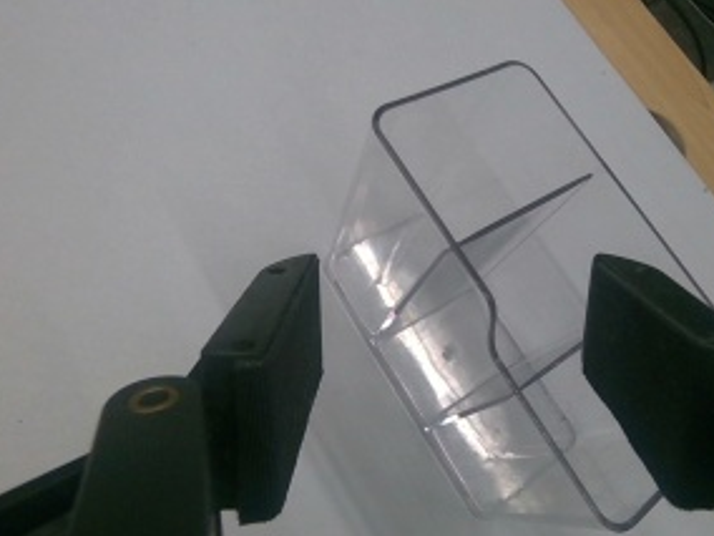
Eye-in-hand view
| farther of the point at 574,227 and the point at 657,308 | the point at 574,227 |
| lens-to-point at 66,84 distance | 25 cm |
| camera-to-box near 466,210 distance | 22 cm |
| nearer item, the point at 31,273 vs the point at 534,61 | the point at 31,273 |
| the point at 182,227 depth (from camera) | 23 cm |
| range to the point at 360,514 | 21 cm |
